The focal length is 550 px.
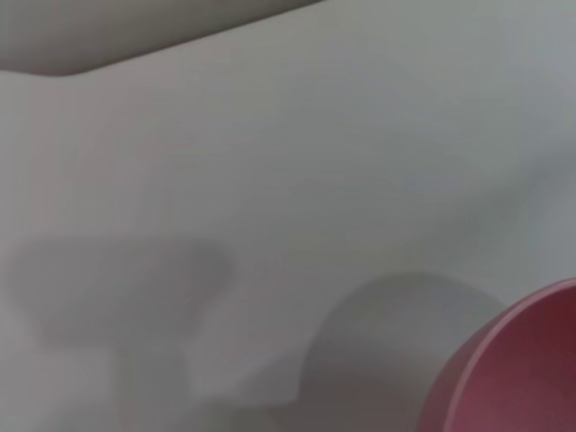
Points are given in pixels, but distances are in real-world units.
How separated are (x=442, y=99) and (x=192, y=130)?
16.4 cm

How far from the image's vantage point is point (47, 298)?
0.836 ft

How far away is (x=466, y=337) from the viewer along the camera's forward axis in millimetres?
284

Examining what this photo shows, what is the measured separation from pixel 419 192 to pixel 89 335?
0.636 ft

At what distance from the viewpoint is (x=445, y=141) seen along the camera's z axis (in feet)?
1.12

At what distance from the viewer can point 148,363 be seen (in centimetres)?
24.9

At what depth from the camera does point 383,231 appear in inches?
11.94

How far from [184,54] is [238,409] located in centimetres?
21.1

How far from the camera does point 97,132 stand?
0.30 metres

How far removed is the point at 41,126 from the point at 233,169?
0.10 metres

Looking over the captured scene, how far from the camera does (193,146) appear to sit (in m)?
0.31

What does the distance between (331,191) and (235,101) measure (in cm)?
8.0

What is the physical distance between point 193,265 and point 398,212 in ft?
0.39

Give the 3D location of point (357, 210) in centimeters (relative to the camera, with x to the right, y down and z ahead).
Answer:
(4.2, -0.5, 30.7)

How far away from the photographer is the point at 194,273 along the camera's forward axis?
273mm

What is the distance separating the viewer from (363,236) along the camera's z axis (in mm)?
299

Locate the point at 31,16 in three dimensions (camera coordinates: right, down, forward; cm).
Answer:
(-13.6, -11.0, 30.0)

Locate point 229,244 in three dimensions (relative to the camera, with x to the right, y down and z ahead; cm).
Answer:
(-2.7, 1.3, 28.3)
